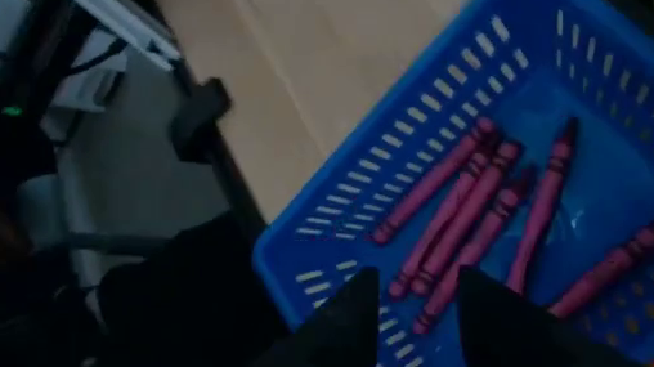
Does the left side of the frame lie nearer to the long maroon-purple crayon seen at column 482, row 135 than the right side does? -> No
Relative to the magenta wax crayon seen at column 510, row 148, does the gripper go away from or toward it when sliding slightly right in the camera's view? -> Toward
